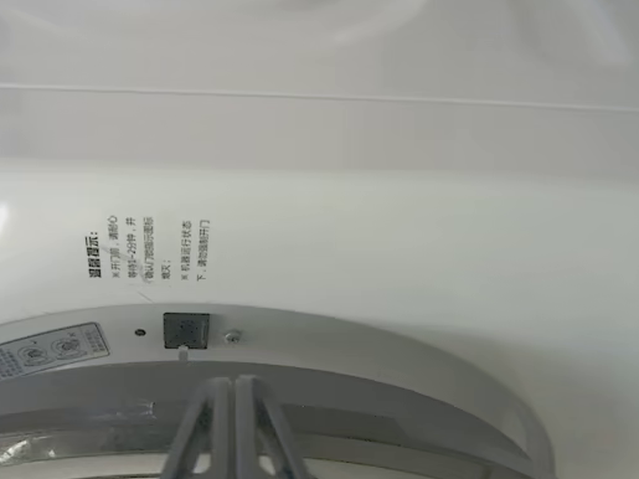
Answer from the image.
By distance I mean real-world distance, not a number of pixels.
Distance (the spot at pixel (148, 127), the spot at pixel (179, 101)): 1.9 cm
straight-line distance the spot at pixel (144, 51) to the spot at pixel (530, 158): 14.8 cm
the spot at pixel (24, 82) range from camera: 21.6 cm
depth of the spot at pixel (184, 323): 22.1 cm
depth at the spot at pixel (179, 101): 22.5 cm
